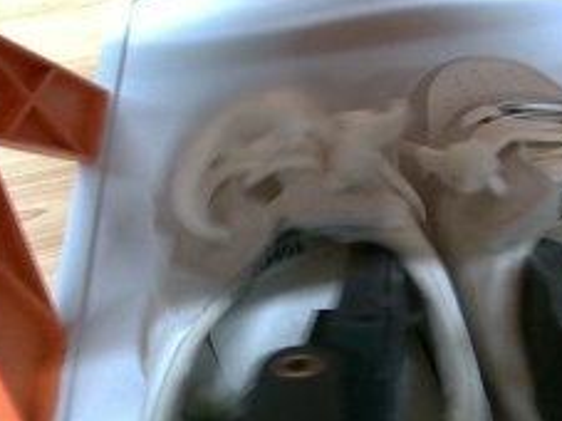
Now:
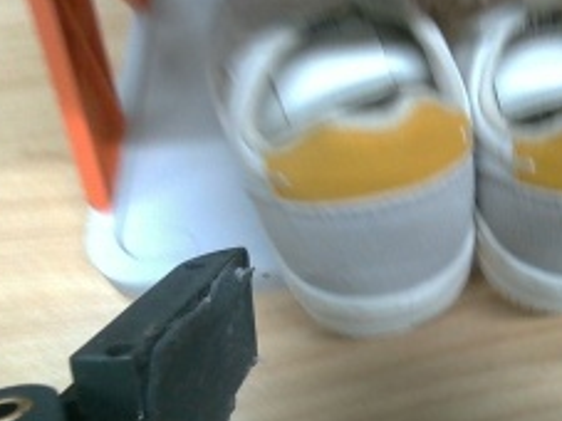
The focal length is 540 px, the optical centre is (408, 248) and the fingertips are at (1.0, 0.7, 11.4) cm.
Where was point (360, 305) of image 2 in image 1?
out of view
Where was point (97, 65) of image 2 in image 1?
[15, 276]
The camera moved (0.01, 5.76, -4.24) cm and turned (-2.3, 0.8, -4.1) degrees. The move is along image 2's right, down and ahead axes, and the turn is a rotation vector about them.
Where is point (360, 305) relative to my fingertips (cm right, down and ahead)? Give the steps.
In image 1: out of view, so can't triangulate
Depth by eye: about 14.2 cm
Right of the camera = (x - centre x) * depth / focal length = (360 - 408) * 14.2 / 540 = -1.3 cm
Down from the camera = (y - centre y) * depth / focal length = (305 - 248) * 14.2 / 540 = 1.5 cm
From the fingertips = (right, down, depth) - fingertips = (-1.3, 1.5, 14.2) - (1.0, 0.7, 11.4) = (-2.3, 0.8, 2.8) cm
Between the fingers? no
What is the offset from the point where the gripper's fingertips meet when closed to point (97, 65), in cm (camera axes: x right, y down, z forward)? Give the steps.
In image 1: (15, 276)
Lens distortion: small
Without the rotation = (15, 276) rotated by (2.3, -0.8, 4.1) degrees = (3, 226)
Shift in y = 226 - 65 = 161 px
Pixels from centre = 226 - 248 = -22 px
Depth = (focal length * move down - pixels from centre * move ahead) / shift = (540 * 5.76 - (-22) * (-4.24)) / 161 = (3110.4 - 93.28) / 161 = 3017.12 / 161 = 18.7 cm
Right of the camera: about -10.9 cm
Down from the camera: about -6.4 cm
From the fingertips = (right, down, depth) - fingertips = (-10.9, -6.4, 18.7) - (1.0, 0.7, 11.4) = (-11.9, -7.1, 7.3) cm
Between the fingers? no
